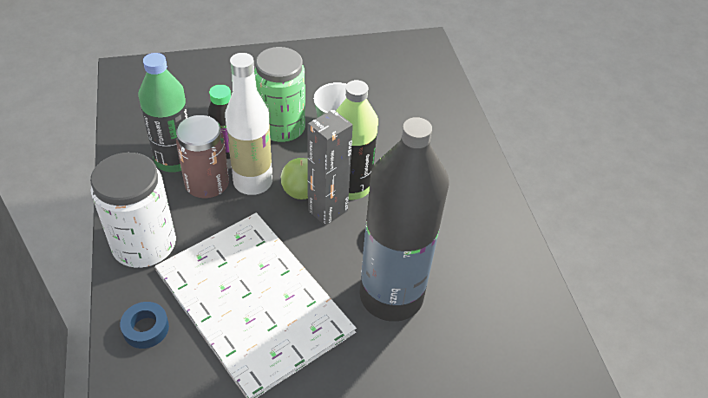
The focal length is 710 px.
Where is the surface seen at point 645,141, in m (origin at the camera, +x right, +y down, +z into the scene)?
(1.006, -0.198, 2.475)

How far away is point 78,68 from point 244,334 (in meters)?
2.002

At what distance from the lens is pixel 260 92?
108.3 cm

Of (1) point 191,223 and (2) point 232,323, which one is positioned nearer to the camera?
(2) point 232,323

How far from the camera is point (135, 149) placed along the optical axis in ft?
3.703

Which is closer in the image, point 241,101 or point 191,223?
point 241,101

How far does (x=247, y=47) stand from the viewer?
1.311m

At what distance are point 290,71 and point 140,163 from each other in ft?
0.884

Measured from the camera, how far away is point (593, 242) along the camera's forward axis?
2173 mm

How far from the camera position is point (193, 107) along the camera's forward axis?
119.9 centimetres

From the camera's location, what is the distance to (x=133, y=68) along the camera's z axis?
1.256 meters

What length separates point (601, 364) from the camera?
0.917 metres

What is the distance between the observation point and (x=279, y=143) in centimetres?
115.2

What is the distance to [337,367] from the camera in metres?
0.898

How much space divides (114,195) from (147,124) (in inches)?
7.63

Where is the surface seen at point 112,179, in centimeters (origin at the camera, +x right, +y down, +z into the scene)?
(-30.3, -2.5, 89.2)

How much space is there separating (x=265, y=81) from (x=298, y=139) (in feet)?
0.430

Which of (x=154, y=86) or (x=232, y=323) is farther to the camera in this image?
(x=154, y=86)

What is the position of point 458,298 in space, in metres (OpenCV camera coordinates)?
(0.142, 0.136, 0.973)

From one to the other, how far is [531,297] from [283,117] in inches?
18.01

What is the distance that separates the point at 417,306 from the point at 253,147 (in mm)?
317
